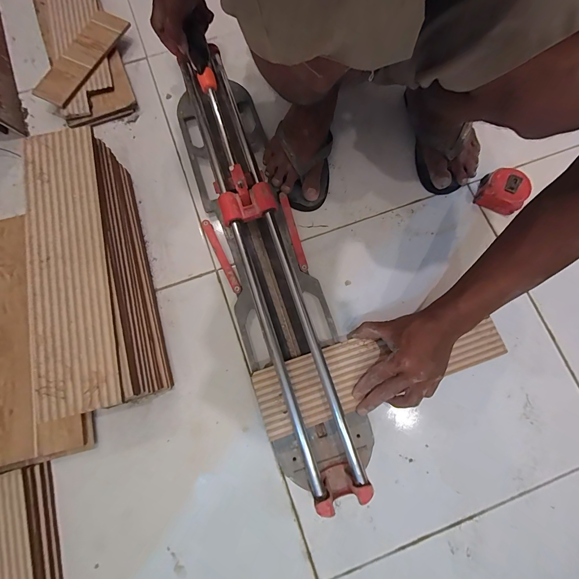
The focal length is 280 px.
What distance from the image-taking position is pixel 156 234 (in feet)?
1.70

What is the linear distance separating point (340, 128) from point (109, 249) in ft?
1.55

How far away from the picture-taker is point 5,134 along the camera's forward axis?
547 mm

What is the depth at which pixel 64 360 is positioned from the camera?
34.9 centimetres

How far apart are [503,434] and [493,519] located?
0.401 ft

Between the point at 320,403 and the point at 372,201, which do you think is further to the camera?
the point at 372,201

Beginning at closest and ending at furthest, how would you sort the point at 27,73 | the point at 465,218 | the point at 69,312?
the point at 69,312 → the point at 465,218 → the point at 27,73

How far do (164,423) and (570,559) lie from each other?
2.083 ft

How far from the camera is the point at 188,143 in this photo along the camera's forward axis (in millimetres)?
537

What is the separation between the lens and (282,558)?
41.4cm

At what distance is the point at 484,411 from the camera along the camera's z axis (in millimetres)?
453

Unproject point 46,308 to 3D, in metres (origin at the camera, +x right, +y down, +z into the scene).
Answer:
(-0.310, 0.024, 0.363)

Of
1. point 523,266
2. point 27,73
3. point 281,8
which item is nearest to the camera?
point 281,8

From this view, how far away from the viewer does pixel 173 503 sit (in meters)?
0.42

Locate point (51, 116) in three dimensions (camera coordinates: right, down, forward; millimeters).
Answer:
(-490, -355, 584)

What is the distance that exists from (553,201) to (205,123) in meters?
0.50

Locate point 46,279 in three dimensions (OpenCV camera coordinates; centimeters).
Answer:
(-31.5, -1.3, 36.8)

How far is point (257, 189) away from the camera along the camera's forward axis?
0.43 metres

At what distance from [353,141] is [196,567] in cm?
76.0

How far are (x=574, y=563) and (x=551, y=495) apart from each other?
0.09m

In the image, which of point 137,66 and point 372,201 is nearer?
point 372,201

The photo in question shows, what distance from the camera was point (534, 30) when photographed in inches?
7.07

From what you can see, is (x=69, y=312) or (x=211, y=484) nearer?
(x=69, y=312)
